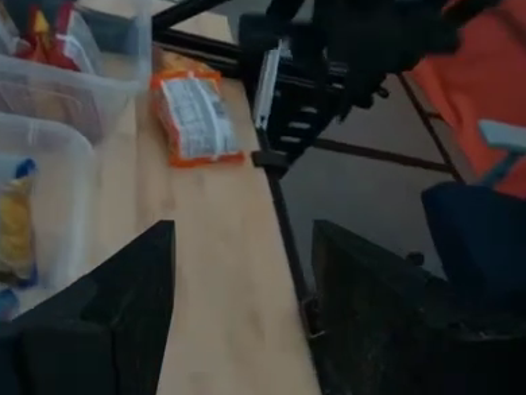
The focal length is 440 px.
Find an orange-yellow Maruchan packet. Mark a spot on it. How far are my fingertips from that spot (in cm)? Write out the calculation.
Where the fingertips would meet: at (250, 244), depth ≈ 11.0 cm
Orange-yellow Maruchan packet: at (186, 100), depth ≈ 60.5 cm
Forward = object depth − fingertip depth = 60.5 − 11.0 = 49.5 cm
Right of the fingertips ≈ -4.2 cm
Down from the fingertips ≈ -11.2 cm
Total distance = √(forward² + right² + down²) = √(49.5² + (-4.2)² + (-11.2)²) = 50.9 cm
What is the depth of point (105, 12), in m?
0.546
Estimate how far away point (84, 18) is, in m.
0.545
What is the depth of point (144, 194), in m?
0.547
